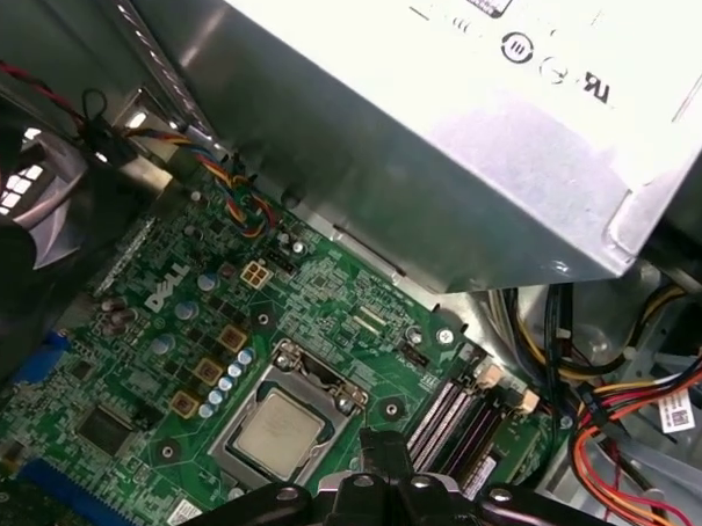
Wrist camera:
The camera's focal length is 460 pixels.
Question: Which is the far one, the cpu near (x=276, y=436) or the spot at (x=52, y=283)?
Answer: It's the cpu near (x=276, y=436).

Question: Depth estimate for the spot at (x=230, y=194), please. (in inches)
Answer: Around 8.8 inches.

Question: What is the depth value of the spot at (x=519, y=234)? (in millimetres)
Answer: Maybe 97 millimetres.

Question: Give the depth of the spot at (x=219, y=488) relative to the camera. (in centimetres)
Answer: It's about 21.2 centimetres away.

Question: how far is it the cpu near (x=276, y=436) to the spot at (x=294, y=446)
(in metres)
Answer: It's about 0.009 metres.

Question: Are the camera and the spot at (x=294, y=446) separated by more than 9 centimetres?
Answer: Yes

